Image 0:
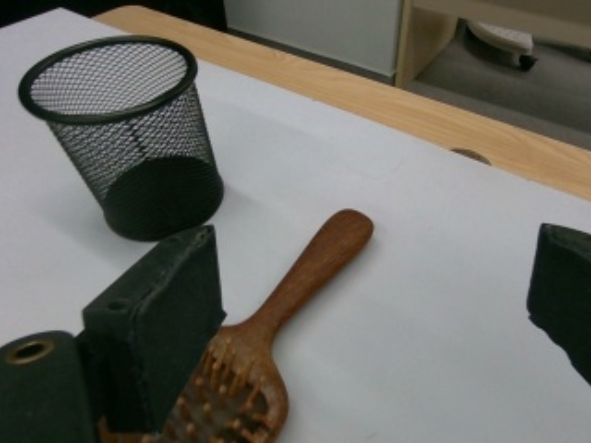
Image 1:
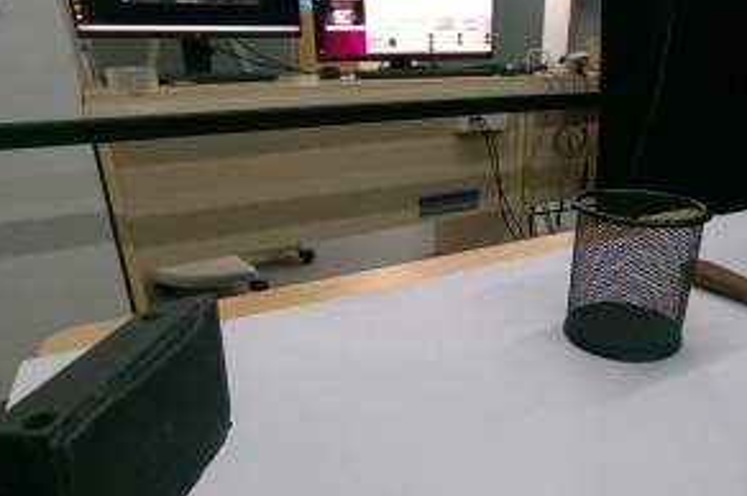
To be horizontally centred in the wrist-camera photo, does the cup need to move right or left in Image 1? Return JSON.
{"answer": "left"}
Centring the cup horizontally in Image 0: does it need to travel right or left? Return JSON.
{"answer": "right"}
